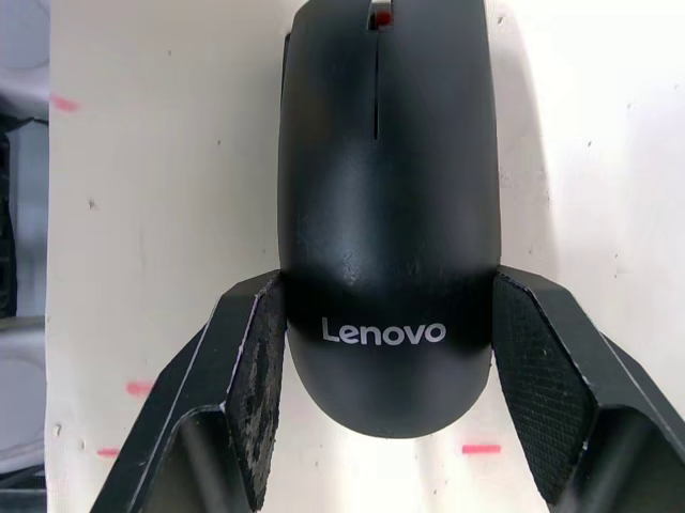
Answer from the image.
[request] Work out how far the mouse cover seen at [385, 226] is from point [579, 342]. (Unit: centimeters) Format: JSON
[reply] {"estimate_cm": 4.0}
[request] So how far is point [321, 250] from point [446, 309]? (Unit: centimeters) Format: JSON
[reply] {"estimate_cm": 2.8}
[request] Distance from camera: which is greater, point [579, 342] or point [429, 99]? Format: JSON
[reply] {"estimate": "point [429, 99]"}
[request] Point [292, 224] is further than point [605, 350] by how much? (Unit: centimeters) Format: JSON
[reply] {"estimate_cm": 3.3}
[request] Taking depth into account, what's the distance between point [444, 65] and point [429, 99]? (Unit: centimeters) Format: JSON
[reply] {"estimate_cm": 0.9}
